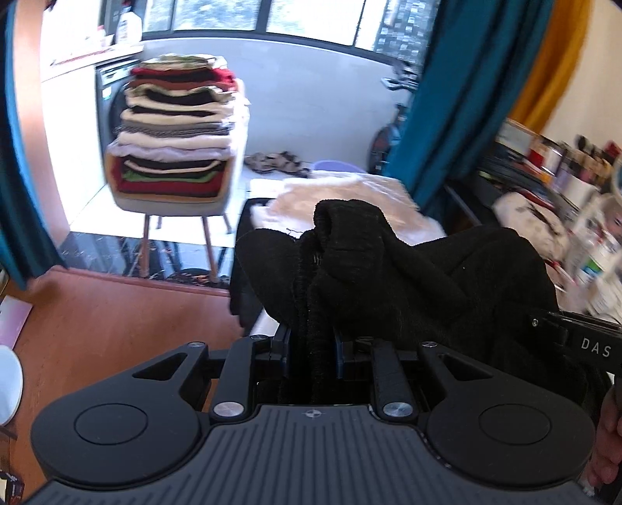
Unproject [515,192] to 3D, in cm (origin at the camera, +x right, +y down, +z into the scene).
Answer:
(60.5, -19.0, 69.5)

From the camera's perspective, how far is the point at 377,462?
43 millimetres

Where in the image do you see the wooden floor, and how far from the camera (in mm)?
(116, 310), 975 mm

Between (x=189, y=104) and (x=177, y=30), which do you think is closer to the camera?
(x=189, y=104)

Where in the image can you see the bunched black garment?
(388,279)

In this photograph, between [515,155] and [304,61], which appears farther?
[304,61]

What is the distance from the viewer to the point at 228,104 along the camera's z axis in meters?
0.858

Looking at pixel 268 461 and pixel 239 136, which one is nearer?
pixel 268 461

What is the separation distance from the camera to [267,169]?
2.094 metres

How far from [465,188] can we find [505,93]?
1.141ft

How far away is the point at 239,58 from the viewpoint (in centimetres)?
169.3

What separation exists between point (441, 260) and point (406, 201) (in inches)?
30.41

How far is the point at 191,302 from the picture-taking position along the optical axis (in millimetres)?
1091

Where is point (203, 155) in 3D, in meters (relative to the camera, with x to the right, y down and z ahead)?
(-0.357, -0.332, 0.869)

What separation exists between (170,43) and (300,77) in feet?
3.418

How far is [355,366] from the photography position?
93 mm

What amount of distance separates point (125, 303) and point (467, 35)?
152.5 centimetres

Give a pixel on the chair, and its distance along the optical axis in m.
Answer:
[171,202], 0.895 m

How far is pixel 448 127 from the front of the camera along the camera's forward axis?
0.748 m

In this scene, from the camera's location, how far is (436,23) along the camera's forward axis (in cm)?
58.6
